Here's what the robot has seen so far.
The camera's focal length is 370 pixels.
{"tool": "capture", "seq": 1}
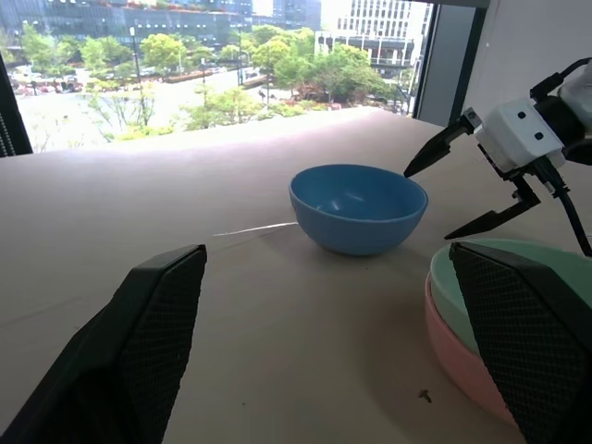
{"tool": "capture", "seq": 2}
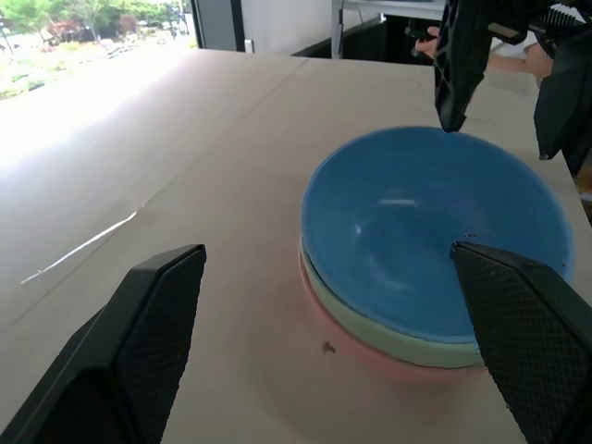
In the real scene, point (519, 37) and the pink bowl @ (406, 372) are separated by 19.6 centimeters, point to point.
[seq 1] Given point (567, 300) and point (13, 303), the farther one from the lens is point (13, 303).
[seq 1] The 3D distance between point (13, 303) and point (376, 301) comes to 27.9 centimeters.
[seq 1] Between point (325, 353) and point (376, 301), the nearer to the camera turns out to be point (325, 353).
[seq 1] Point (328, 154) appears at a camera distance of 59.6 centimeters.
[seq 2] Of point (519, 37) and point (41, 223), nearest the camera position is point (519, 37).
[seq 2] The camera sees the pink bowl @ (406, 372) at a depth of 20.7 centimeters.
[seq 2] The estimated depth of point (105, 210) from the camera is 35.1 centimeters.
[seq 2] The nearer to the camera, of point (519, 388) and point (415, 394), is point (519, 388).
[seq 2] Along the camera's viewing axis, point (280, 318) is 24.2 centimeters out.
